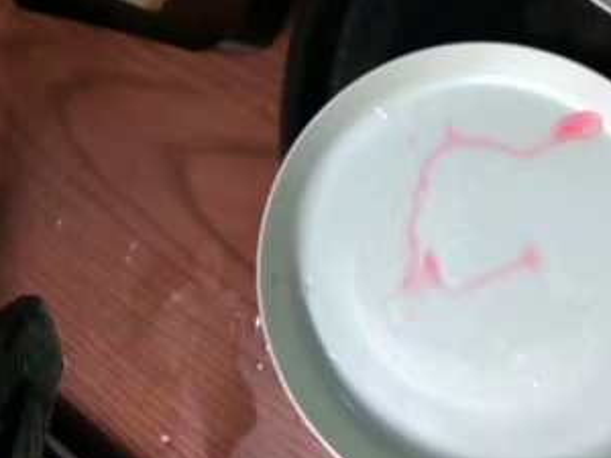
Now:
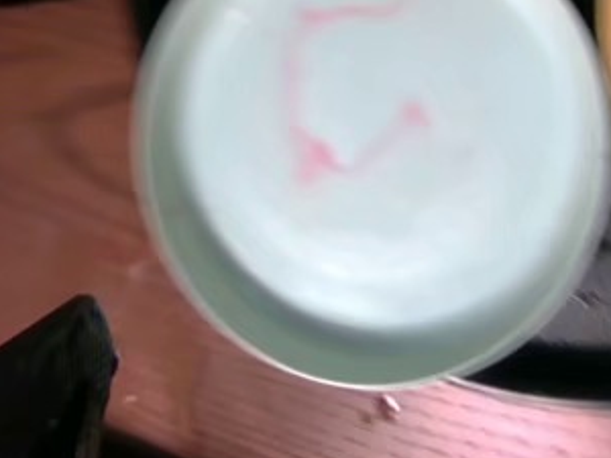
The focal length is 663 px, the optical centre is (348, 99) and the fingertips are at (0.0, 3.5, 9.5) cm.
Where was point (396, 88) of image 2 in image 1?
[519, 228]
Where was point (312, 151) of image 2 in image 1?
[421, 261]
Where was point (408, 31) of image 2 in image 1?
[544, 179]
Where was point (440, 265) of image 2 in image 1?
[521, 411]
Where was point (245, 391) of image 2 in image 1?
out of view
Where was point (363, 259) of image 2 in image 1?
[444, 380]
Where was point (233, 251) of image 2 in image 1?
[318, 332]
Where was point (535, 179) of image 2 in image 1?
out of view
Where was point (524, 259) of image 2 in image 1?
[609, 431]
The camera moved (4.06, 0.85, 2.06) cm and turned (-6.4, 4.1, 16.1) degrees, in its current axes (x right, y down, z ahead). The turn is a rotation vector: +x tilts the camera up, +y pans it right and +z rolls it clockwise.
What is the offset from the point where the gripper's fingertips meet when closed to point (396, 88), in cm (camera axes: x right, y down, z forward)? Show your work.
Match in image 1: (519, 228)
Lens distortion: small
Without the rotation = (519, 228) rotated by (6.4, -4.1, -16.1) degrees = (486, 108)
Disparity in x = 486 − 396 = 90 px
Pixels from centre = 486 − 348 = 138 px
Depth = (focal length × move right − pixels from centre × move ahead) / disparity = (663 × 4.06 − 138 × 2.06) / 90 = (2691.78 − 284.28) / 90 = 2407.5 / 90 = 26.8 cm
Right of the camera = (x − centre x) × depth / focal length = (396 − 348) × 26.8 / 663 = 1.9 cm
Down from the camera = (y − centre y) × depth / focal length = (88 − 99) × 26.8 / 663 = -0.4 cm
From the fingertips = (right, down, depth) − fingertips = (1.9, -0.4, 26.8) − (0.0, 3.5, 9.5) = (1.9, -3.9, 17.3) cm
Is that point where the fingertips would close? no
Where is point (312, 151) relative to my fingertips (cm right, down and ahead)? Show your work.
Match in image 1: (421, 261)
Lens distortion: small
Without the rotation = (421, 261) rotated by (6.4, -4.1, -16.1) degrees = (404, 165)
Disparity in x = 404 − 312 = 92 px
Pixels from centre = 404 − 348 = 56 px
Depth = (focal length × move right − pixels from centre × move ahead) / disparity = (663 × 4.06 − 56 × 2.06) / 92 = (2691.78 − 115.36) / 92 = 2576.42 / 92 = 28.0 cm
Right of the camera = (x − centre x) × depth / focal length = (312 − 348) × 28.0 / 663 = -1.5 cm
Down from the camera = (y − centre y) × depth / focal length = (151 − 99) × 28.0 / 663 = 2.2 cm
From the fingertips = (right, down, depth) − fingertips = (-1.5, 2.2, 28.0) − (0.0, 3.5, 9.5) = (-1.5, -1.3, 18.5) cm
Is that point where the fingertips would close? no
